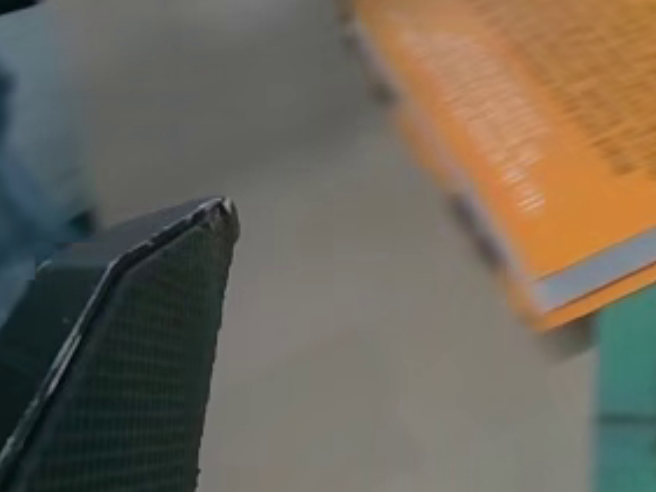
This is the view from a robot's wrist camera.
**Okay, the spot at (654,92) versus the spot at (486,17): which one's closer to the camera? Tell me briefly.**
The spot at (654,92) is nearer the lens.

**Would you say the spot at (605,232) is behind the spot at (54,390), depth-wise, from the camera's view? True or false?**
True

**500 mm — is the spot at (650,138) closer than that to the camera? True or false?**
True

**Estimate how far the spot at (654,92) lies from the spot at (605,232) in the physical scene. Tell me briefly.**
Straight line: 61 mm.

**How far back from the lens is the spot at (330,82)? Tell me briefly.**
Around 403 mm.

